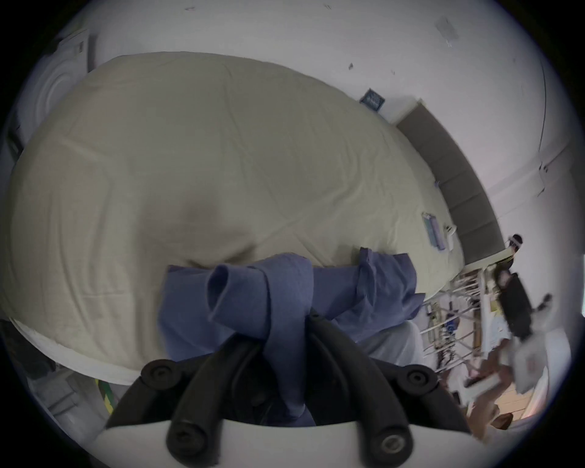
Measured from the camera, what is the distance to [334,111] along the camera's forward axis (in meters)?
0.523

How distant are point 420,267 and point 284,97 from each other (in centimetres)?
64.4

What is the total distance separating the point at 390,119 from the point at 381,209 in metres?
1.200

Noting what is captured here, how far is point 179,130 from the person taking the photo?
22.5 cm

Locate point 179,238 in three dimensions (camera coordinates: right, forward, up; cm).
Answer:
(-13.7, 18.0, -0.4)

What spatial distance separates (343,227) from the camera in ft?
1.010

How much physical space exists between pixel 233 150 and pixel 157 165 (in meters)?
0.127

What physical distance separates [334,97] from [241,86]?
0.493 m

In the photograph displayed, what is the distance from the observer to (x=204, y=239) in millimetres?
194

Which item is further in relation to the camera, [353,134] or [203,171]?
[353,134]

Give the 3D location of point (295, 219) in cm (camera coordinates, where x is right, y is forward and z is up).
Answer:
(0.4, 26.5, 2.3)

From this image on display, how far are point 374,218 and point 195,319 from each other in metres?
0.379

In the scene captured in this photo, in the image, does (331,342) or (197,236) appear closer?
(331,342)

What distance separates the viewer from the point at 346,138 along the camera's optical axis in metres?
0.460

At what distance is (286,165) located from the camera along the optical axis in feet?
0.983

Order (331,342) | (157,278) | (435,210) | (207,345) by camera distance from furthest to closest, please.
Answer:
(435,210)
(157,278)
(207,345)
(331,342)

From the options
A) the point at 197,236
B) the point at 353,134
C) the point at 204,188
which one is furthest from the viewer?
the point at 353,134

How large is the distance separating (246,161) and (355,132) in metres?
0.457

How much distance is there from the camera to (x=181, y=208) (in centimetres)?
19.2

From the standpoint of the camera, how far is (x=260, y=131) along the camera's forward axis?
30.5 cm

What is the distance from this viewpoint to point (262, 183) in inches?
10.33

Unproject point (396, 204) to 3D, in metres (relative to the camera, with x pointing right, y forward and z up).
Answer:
(0.307, 0.450, 0.088)
